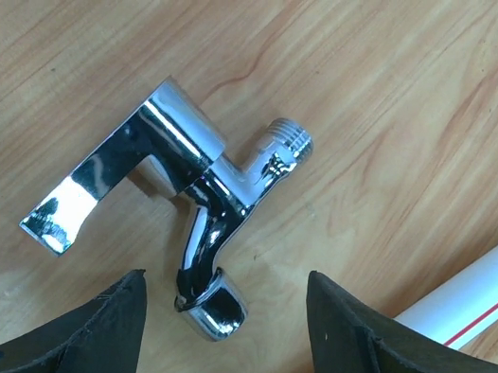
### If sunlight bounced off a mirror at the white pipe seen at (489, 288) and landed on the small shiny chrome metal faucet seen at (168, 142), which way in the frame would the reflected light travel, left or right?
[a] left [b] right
a

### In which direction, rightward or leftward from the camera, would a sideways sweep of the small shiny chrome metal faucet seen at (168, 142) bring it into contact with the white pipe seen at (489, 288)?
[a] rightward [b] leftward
a

